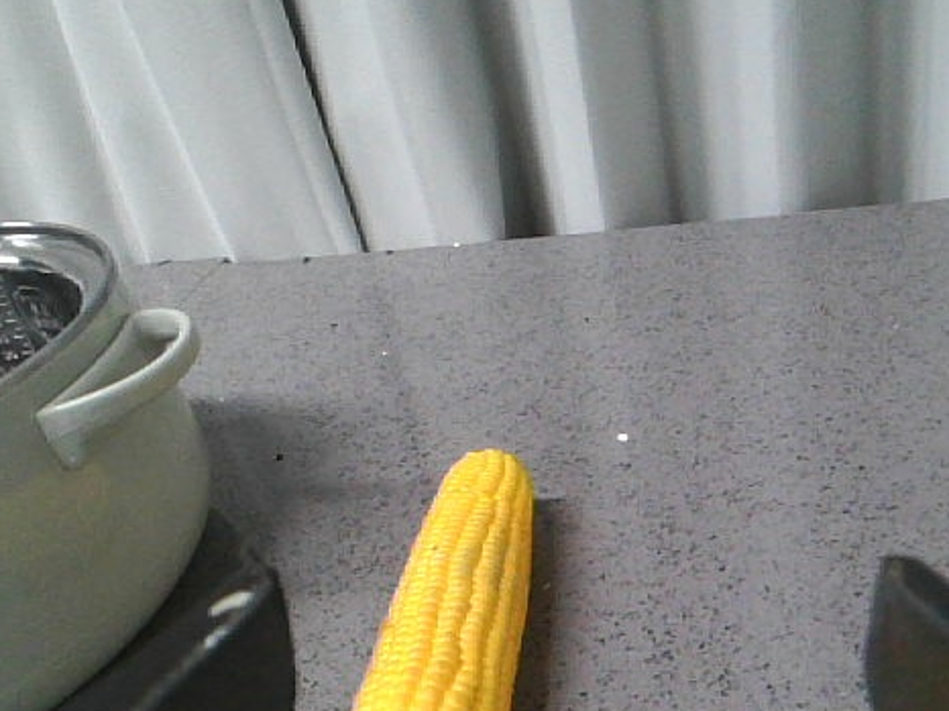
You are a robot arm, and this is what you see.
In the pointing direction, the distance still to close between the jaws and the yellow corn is 5.9 inches.
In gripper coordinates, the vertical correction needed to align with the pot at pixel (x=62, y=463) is 3.4 inches down.
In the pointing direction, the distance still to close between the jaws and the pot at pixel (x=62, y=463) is 8.7 inches.
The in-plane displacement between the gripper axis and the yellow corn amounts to 1.6 inches to the left and 5.2 inches down.
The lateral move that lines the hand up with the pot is 7.0 inches to the left.
